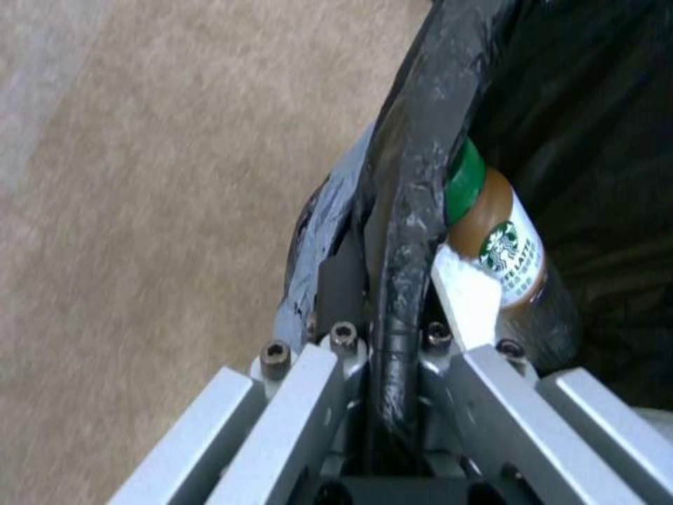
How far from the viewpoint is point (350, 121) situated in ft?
1.712

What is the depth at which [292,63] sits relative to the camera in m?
0.503

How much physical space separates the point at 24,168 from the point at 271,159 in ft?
0.876

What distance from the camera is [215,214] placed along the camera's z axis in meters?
0.424

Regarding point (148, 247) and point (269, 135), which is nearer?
point (148, 247)

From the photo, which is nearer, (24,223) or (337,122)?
(24,223)

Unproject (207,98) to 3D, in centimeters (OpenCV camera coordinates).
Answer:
(-16.8, -15.1, 44.7)

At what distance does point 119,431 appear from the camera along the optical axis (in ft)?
1.159

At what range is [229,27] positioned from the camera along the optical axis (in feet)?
1.566

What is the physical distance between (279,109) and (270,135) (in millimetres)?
34

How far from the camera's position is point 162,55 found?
436 mm

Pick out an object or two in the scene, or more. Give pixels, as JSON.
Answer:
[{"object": "green-capped coffee bottle", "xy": [501, 245]}]

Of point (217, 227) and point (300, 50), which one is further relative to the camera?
point (300, 50)

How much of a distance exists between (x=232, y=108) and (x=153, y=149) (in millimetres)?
107

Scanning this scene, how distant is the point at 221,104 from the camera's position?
1.484 feet

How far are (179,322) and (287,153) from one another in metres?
0.214

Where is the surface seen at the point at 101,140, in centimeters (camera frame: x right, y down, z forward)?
(-27.1, -9.6, 39.3)

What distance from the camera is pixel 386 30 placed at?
579 mm
